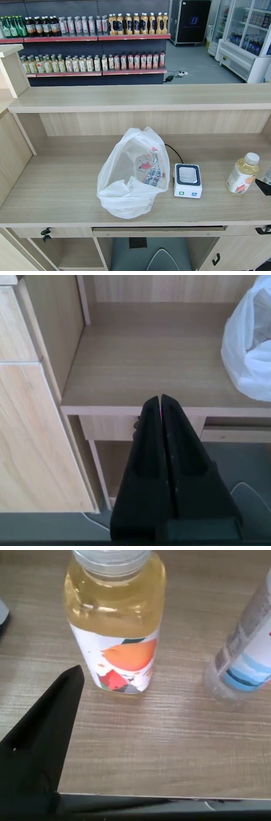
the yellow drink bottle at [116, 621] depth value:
0.14 m
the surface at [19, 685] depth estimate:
0.27 m
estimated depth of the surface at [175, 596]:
0.32 m
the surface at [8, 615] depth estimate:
0.30 m
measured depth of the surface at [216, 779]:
0.24 m
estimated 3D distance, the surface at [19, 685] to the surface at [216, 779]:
0.23 m
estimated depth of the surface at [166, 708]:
0.27 m
